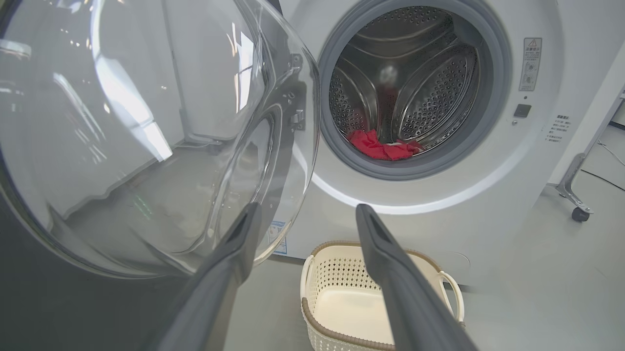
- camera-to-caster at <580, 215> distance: 855 millimetres.
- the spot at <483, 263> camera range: 534 millimetres.
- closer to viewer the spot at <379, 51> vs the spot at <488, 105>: The spot at <488, 105>.
